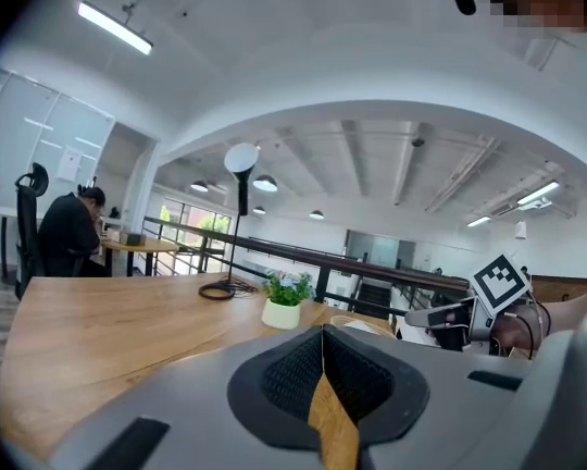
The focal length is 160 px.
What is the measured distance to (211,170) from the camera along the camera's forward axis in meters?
6.124

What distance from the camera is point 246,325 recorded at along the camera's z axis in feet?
1.549

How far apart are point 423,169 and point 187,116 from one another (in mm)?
5571

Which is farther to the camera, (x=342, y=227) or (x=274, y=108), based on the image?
(x=342, y=227)

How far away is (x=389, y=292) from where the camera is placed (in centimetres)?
542.1

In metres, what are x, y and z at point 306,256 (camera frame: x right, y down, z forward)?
(0.078, 0.135, 1.037)

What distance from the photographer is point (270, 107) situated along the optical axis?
1464 millimetres

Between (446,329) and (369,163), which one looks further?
(369,163)

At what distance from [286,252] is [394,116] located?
1.375 m

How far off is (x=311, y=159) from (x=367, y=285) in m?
5.066

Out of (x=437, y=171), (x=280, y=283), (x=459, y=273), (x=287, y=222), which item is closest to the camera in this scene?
(x=280, y=283)

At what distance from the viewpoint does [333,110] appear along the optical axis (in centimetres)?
120.8

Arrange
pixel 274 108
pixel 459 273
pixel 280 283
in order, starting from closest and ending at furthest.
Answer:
pixel 280 283, pixel 274 108, pixel 459 273

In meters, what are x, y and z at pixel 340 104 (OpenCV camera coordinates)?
(0.348, -1.067, 1.126)

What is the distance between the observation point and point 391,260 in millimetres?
5439

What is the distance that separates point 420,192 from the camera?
4522 mm

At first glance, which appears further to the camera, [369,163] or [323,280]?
[369,163]

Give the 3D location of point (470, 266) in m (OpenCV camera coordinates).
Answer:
(5.818, 0.960, 3.606)

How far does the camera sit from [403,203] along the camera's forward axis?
5.400 meters

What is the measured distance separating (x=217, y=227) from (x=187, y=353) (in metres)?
7.075

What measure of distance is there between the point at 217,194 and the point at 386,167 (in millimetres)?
6026

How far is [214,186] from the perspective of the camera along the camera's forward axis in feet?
20.007

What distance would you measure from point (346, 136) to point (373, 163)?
4.553 ft
